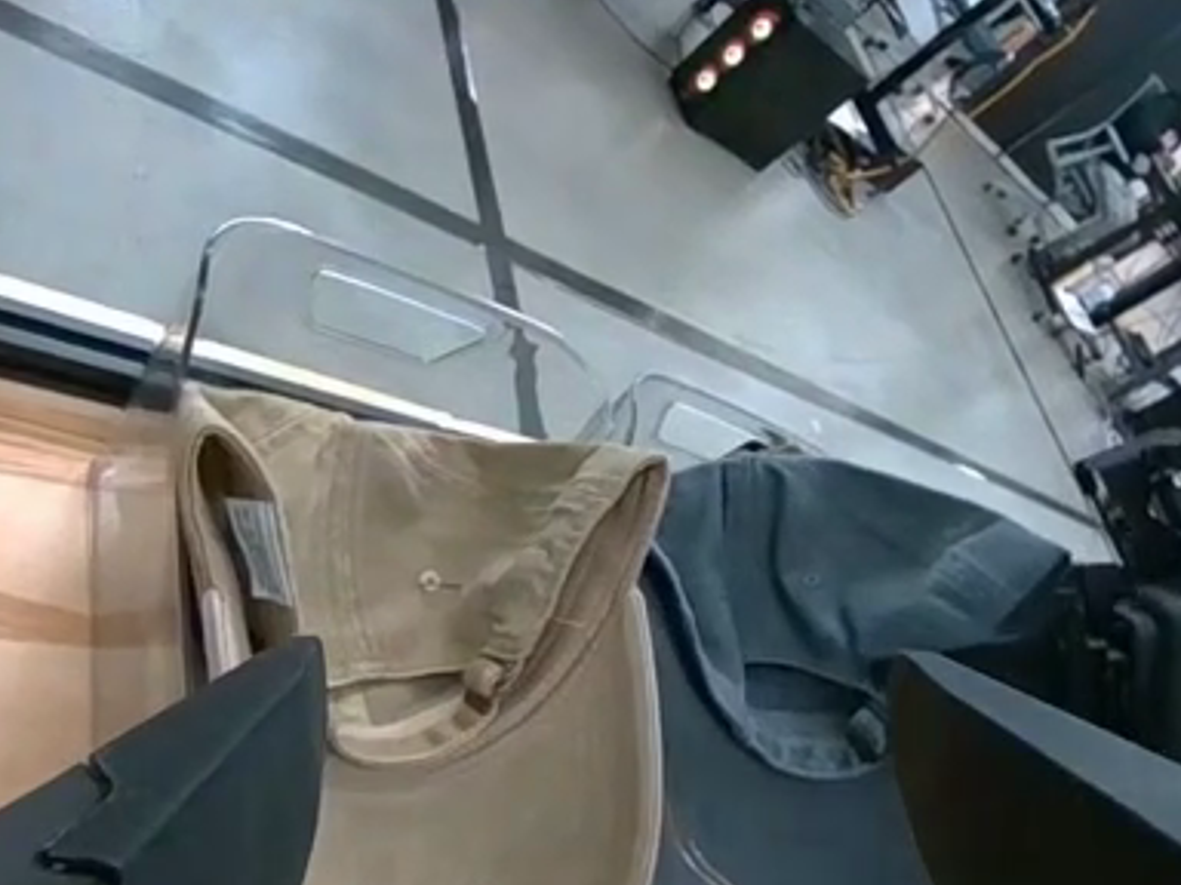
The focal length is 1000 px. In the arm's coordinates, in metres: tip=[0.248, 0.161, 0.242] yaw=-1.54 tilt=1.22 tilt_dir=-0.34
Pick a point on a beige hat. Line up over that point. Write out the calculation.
Beige hat: pixel (447, 548)
Going straight down, the gripper lands: below the picture
Offset right in the picture ≈ 0.115 m
Offset up in the picture ≈ 0.208 m
Picture right, in the arm's axes = (cos(yaw), sin(yaw)) = (cos(-1.54), sin(-1.54)) = (0.031, -1.000)
Picture up, in the arm's axes = (-sin(yaw), cos(yaw)) = (1.000, 0.031)
Move = offset right × picture right + offset up × picture up = 0.115 × (0.031, -1.000) + 0.208 × (1.000, 0.031) = (0.212, -0.109) m
Target = tip + move = (0.248, 0.161) + (0.212, -0.109) = (0.460, 0.052) m
Distance to move = √(0.212² + (-0.109)²) = 0.238 m
Lined up before the move (within 0.02 m)? 0.238 ≥ 0.02, so no
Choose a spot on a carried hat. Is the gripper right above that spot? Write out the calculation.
Carried hat: pixel (825, 566)
Going straight down, the gripper lands: below the picture
Offset right in the picture ≈ 0.269 m
Offset up in the picture ≈ 0.236 m
Picture right, in the arm's axes = (cos(yaw), sin(yaw)) = (cos(-1.54), sin(-1.54)) = (0.031, -1.000)
Picture up, in the arm's axes = (-sin(yaw), cos(yaw)) = (1.000, 0.031)
Move = offset right × picture right + offset up × picture up = 0.269 × (0.031, -1.000) + 0.236 × (1.000, 0.031) = (0.244, -0.262) m
Target = tip + move = (0.248, 0.161) + (0.244, -0.262) = (0.492, -0.101) m
Distance to move = √(0.244² + (-0.262)²) = 0.358 m
Lined up (within 0.02 m)? 0.358 ≥ 0.02, so no
